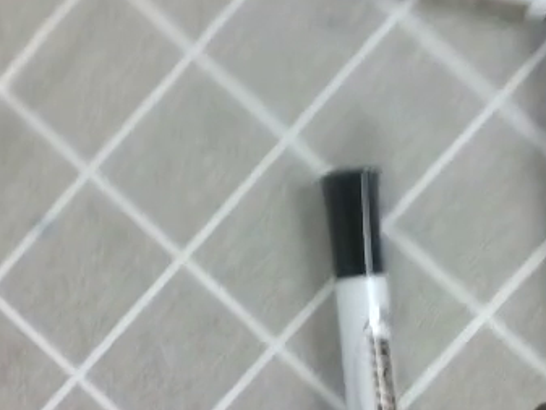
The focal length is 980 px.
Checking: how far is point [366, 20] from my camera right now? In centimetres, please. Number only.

29.7

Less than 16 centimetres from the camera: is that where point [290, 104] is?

no

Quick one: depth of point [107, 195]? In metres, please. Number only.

0.300

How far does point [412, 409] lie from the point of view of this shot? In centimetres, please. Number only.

28.7

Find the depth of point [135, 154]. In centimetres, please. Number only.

30.0

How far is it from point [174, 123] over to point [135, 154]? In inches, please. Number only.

0.6

